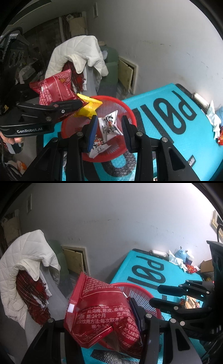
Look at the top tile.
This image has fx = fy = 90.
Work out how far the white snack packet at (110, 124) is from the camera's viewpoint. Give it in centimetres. ~20.8 centimetres
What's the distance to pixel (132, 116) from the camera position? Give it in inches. ~7.5 inches
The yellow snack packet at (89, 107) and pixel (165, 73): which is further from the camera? pixel (165, 73)
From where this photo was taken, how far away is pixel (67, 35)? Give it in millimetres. ~2156 millimetres
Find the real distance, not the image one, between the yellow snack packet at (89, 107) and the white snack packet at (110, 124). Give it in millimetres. ~67 millimetres
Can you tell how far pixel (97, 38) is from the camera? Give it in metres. ~1.604 metres
